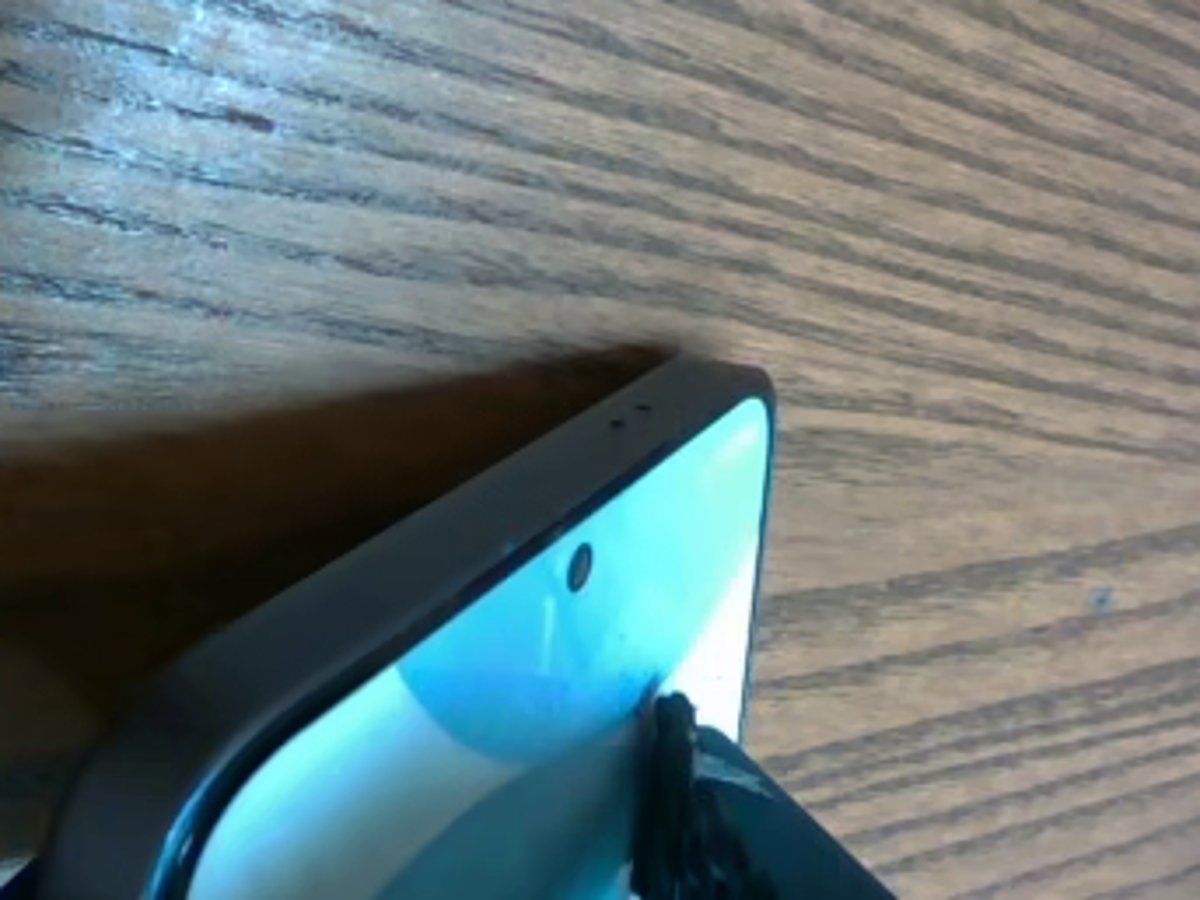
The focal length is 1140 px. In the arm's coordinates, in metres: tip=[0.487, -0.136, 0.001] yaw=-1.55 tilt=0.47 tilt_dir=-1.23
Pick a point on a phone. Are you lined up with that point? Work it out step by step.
Phone: pixel (348, 828)
Going straight down, the gripper lands at: (442, 772)
Gap right in the picture ~ -0.016 m
Gap up in the picture ~ 0.014 m (as if seen from straight overhead; perspective puts the point's pixel below the landing spot)
Picture right, in the arm's axes = (cos(yaw), sin(yaw)) = (cos(-1.55), sin(-1.55)) = (0.021, -1.000)
Picture up, in the arm's axes = (-sin(yaw), cos(yaw)) = (1.000, 0.021)
Move = gap right * picture right + gap up * picture up = -0.016 * (0.021, -1.000) + 0.014 * (1.000, 0.021) = (0.014, 0.016) m
Target = tip + move = (0.487, -0.136) + (0.014, 0.016) = (0.501, -0.120) m
Distance to move = sqrt(0.014**2 + 0.016**2) = 0.021 m
Lined up (within 0.02 m)? 0.021 >= 0.02, so no
